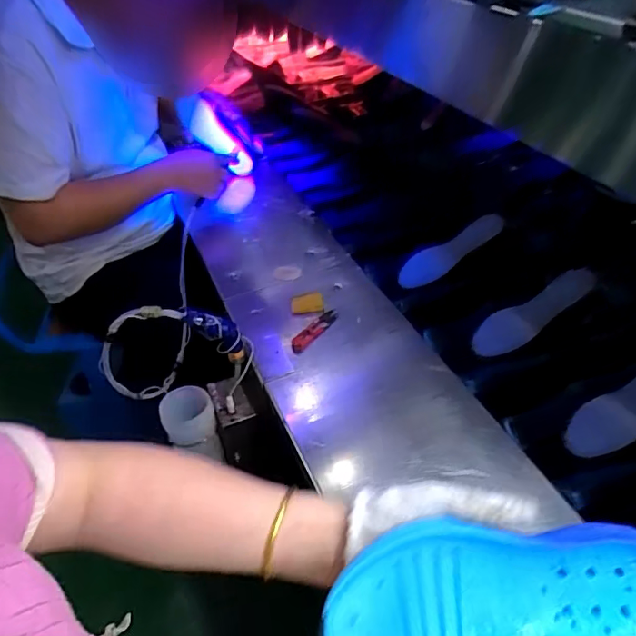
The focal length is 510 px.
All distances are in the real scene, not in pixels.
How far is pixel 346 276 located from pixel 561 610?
623mm

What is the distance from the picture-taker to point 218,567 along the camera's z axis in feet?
1.17

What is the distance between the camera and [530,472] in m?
0.58

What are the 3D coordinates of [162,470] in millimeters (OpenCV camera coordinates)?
(-111, 109, 360)

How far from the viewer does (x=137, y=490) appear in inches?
13.70

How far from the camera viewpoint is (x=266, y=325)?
776mm

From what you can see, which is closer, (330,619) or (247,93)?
(330,619)

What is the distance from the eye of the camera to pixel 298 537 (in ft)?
1.15

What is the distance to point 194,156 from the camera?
0.96 metres

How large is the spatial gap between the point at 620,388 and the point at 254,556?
55.6 centimetres

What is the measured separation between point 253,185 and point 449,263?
0.50m

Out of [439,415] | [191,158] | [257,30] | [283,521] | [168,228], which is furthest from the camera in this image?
[257,30]

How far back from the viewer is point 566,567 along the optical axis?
32.1 centimetres

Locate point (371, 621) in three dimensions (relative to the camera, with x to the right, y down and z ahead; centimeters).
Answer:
(3.2, 18.1, 30.1)

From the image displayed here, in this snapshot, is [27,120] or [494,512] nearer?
[494,512]

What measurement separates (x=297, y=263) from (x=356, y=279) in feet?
0.38

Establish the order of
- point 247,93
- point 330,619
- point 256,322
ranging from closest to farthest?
point 330,619
point 256,322
point 247,93

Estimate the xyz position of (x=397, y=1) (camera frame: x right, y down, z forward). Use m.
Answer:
(0.162, -0.645, 1.030)

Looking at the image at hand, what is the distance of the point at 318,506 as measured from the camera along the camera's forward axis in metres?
0.36

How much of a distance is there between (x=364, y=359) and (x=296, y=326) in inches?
4.66

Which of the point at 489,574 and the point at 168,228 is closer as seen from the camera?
the point at 489,574

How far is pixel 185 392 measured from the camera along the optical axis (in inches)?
29.07

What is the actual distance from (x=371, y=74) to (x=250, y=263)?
4.015ft
